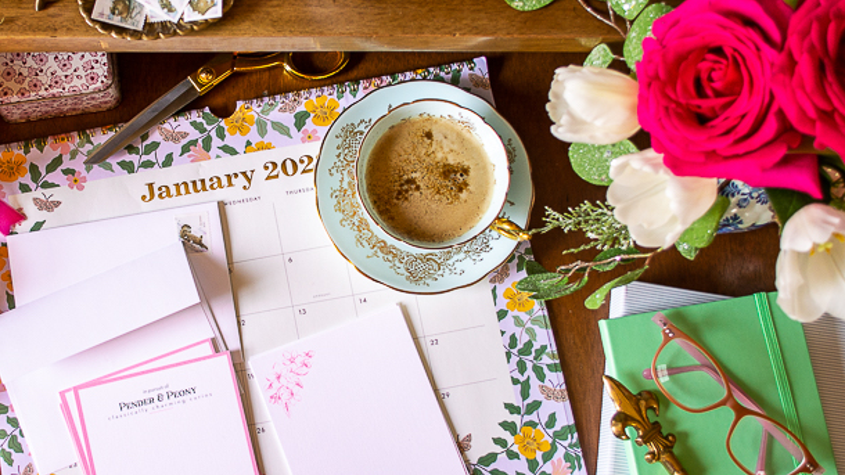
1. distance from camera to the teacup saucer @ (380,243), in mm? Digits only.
570
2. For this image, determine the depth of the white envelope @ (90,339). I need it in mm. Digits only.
557
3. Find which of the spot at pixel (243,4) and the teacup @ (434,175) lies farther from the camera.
teacup @ (434,175)
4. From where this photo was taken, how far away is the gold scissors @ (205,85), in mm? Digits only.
587
